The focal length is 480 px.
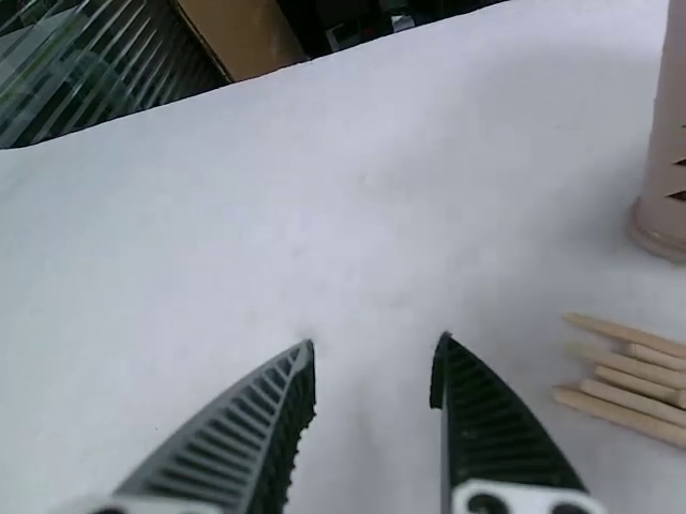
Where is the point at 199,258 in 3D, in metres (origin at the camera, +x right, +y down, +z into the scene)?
(-0.087, 0.001, 0.296)

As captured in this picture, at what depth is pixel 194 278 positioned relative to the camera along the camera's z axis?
287 millimetres

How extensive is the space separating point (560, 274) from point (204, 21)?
0.81 metres

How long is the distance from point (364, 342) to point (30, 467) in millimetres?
188

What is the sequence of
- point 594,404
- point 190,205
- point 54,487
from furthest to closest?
point 190,205 > point 54,487 > point 594,404

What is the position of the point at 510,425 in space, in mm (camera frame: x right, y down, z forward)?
(33, 33, 95)

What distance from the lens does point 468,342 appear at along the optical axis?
19.8 centimetres

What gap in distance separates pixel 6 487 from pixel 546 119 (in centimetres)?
33.9

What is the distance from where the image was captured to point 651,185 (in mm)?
183

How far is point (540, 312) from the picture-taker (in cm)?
19.4

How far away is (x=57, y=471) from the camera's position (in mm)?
241

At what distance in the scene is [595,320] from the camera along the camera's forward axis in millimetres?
182

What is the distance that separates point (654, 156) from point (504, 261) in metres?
0.07

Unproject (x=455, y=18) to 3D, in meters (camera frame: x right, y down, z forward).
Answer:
(0.082, -0.172, 0.350)

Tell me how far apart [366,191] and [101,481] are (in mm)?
197

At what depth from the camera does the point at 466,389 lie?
107 mm

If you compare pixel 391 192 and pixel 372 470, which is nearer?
pixel 372 470

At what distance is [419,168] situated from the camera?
0.888 feet

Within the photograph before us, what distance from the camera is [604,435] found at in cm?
16.1

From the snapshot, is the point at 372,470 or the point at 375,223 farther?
the point at 375,223

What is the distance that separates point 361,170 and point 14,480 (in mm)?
250

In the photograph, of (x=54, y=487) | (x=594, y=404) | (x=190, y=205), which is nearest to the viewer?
(x=594, y=404)
